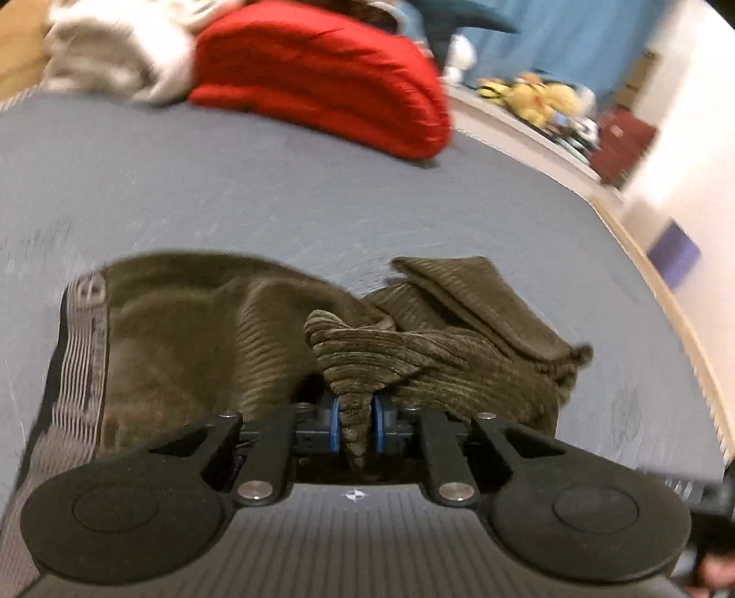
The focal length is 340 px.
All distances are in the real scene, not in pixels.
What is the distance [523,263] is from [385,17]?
63.6cm

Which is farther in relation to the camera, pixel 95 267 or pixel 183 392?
pixel 95 267

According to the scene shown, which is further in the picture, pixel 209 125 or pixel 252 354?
pixel 209 125

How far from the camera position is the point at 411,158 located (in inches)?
27.94

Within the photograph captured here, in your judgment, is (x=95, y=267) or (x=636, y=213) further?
(x=636, y=213)

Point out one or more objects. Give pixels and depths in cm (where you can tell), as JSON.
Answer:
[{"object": "folded red blanket", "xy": [321, 77], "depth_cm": 58.0}, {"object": "grey-blue mattress", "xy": [275, 183], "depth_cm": 48.2}, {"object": "blue curtain", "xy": [573, 41]}]

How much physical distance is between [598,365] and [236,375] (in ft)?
1.704

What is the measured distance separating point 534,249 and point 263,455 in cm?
70.2

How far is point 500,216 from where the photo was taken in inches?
26.83

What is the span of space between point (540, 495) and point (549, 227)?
88.1 centimetres

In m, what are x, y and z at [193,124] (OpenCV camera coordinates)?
(-0.328, -0.361, 0.552)

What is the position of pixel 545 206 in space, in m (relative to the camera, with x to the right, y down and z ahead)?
(0.553, -0.294, 0.866)

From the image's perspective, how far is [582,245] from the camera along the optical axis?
0.774 meters

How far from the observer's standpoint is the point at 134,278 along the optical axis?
0.239 metres

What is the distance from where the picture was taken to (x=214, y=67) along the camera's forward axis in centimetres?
56.6

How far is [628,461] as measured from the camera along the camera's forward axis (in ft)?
1.061

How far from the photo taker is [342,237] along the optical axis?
1.450 feet

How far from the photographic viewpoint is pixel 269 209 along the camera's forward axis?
0.432 metres
